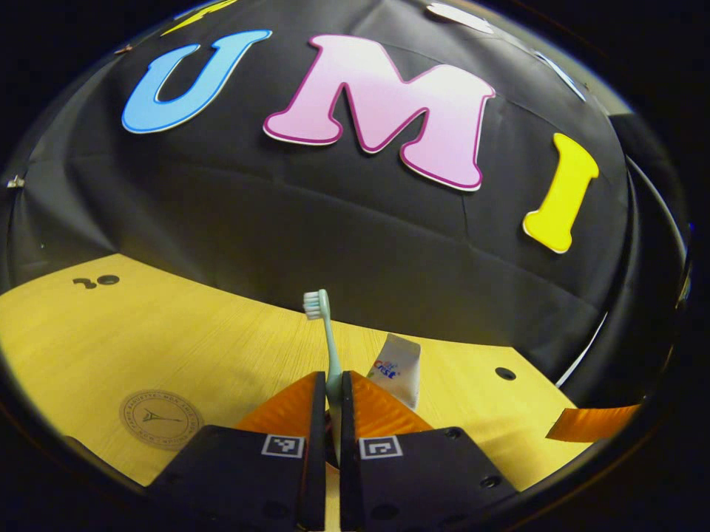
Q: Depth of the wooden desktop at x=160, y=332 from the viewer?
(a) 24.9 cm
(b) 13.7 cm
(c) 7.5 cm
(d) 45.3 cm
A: (a) 24.9 cm
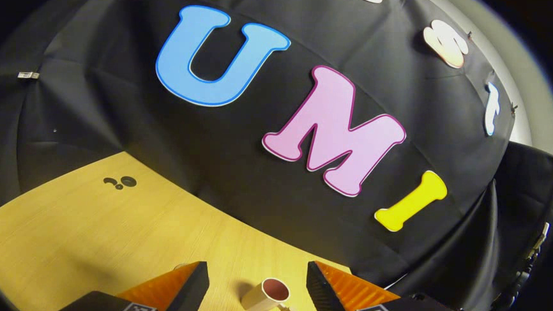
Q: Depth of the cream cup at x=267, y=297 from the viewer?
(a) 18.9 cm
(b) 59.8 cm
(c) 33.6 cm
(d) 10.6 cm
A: (c) 33.6 cm
